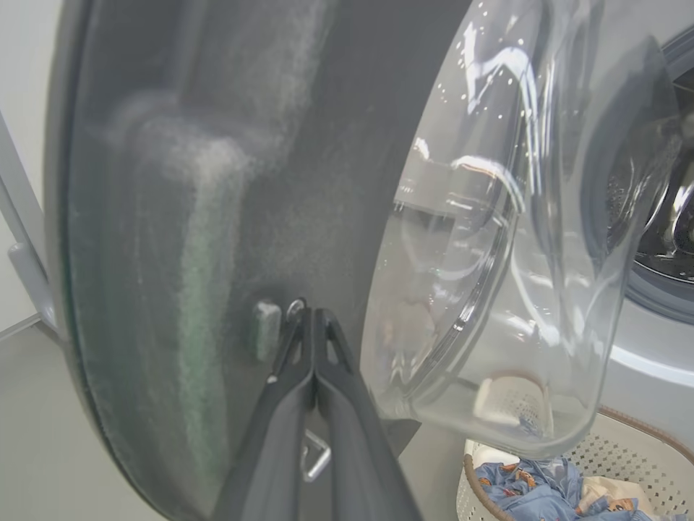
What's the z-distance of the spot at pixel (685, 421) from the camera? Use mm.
458 mm.
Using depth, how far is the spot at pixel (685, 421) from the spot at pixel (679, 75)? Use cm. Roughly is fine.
40 cm.
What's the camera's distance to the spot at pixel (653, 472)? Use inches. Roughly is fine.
19 in.
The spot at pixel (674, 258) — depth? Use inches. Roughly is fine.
18 in.
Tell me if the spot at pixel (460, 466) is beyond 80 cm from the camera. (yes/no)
No.
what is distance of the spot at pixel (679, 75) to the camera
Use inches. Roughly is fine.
14 in.
